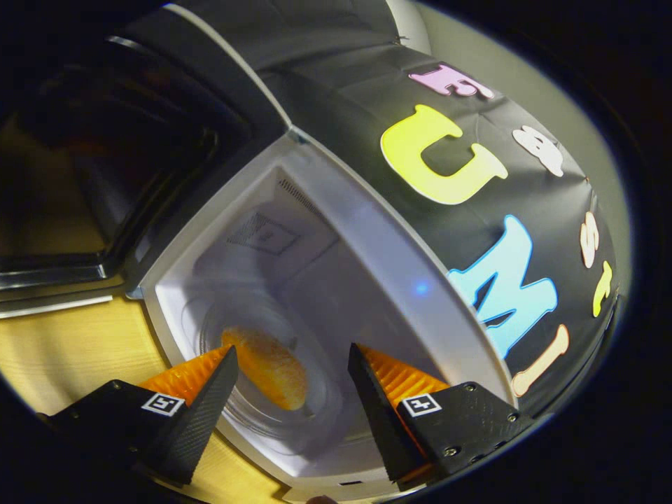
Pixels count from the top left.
Find the depth of the point at <167, 295>. Answer in mm. Just the number.
141
Find the depth of the point at <430, 237>. Answer in mm. Just the number.
503
Find the depth of the point at <477, 213>. Answer in mm. Just the number.
489
Find the depth of the point at <413, 377>. Answer in mm. Just the number.
100
